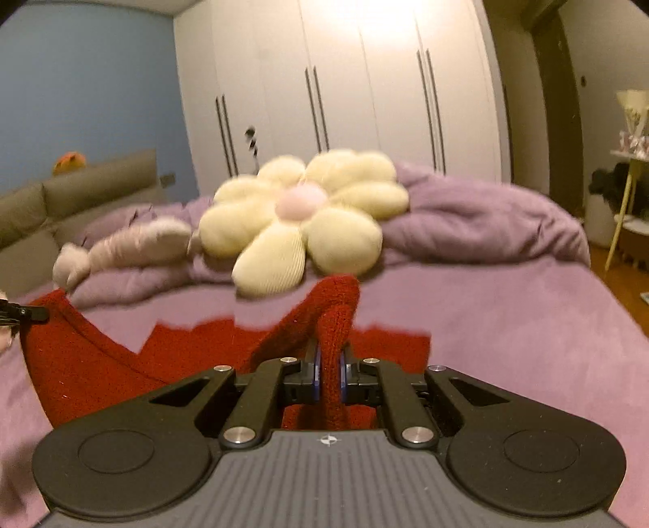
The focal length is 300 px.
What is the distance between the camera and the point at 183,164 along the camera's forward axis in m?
2.27

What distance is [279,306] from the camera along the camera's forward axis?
0.58 meters

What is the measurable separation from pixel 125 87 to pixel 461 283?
8.269ft

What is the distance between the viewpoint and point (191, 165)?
236.9cm

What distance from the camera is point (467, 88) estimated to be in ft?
5.12

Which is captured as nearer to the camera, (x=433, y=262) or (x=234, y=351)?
(x=234, y=351)

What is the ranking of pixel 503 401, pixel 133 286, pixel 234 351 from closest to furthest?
pixel 503 401 < pixel 234 351 < pixel 133 286

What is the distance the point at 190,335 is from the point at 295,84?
2.05m

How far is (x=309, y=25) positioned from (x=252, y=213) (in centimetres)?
189.5

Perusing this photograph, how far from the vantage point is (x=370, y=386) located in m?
0.09

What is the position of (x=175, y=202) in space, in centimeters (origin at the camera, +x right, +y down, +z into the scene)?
(-125.6, -59.9, 221.2)

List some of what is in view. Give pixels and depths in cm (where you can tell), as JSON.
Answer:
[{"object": "grey headboard", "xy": [61, 203]}, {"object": "rumpled purple duvet", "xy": [487, 215], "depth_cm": 55.3}, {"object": "small side table", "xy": [629, 195]}, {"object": "garment", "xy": [122, 366]}]

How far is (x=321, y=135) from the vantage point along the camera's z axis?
2011 millimetres

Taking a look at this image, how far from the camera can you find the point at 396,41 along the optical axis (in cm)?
155.4

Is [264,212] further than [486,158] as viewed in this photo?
No

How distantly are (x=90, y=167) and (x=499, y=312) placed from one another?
6.389 ft

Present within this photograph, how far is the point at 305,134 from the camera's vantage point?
80.16 inches

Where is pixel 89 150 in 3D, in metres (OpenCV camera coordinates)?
(-1.582, -0.820, 1.402)
